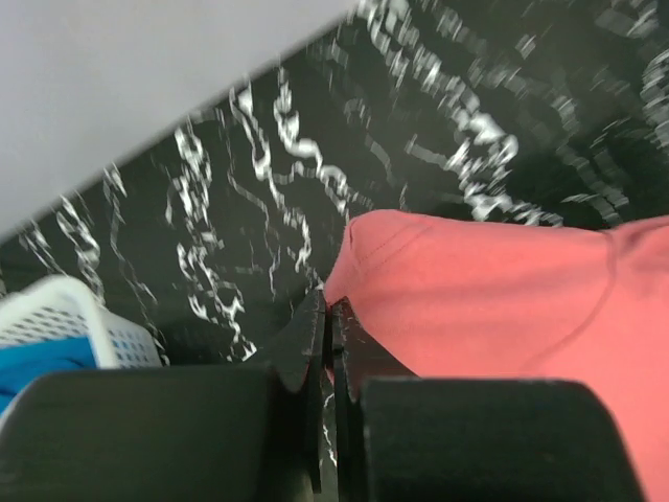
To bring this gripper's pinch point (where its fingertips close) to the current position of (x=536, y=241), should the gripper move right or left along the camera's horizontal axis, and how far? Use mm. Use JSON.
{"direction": "right", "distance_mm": 157}

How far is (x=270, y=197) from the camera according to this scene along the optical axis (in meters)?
0.39

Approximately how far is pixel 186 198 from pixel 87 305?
0.510 feet

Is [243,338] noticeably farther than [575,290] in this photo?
Yes

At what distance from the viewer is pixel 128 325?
0.35 m

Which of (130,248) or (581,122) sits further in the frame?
(130,248)

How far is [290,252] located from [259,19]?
8.43 inches

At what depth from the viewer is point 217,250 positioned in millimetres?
396

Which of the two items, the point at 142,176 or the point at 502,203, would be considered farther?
the point at 142,176

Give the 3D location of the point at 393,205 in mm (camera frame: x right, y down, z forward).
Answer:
(51, -43, 360)

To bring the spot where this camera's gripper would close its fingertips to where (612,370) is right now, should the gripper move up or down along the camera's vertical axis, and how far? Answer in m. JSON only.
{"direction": "down", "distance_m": 0.066}

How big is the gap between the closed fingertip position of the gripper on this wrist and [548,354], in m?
0.23

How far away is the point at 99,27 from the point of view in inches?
12.13

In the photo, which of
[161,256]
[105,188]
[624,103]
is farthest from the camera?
[105,188]

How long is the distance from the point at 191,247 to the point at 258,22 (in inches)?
8.67

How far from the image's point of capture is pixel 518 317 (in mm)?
311

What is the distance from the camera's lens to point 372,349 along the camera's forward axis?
0.09 m

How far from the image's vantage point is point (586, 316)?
0.989ft

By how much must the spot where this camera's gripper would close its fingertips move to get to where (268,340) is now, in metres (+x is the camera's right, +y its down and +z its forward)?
(-0.059, 0.058, 0.219)

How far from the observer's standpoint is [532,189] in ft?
1.09

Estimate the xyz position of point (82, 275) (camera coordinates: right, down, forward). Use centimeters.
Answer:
(-27.2, 2.2, 43.2)

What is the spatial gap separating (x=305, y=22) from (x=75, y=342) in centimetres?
37.0

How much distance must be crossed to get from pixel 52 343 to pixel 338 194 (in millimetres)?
287

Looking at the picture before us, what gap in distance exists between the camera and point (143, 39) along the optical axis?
333 mm

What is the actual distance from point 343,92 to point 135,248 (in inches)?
10.40

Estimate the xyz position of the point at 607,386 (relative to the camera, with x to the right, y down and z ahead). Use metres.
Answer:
(0.200, 0.097, 0.297)

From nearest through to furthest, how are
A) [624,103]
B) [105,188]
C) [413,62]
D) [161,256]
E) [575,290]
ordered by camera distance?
[575,290]
[624,103]
[413,62]
[161,256]
[105,188]
